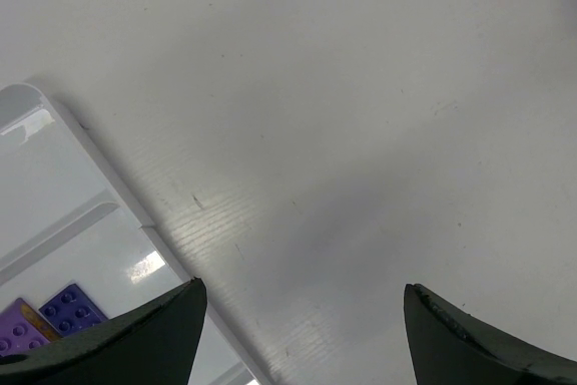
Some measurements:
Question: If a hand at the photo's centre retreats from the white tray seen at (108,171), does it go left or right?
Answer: right

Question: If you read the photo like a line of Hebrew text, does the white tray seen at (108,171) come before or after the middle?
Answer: after

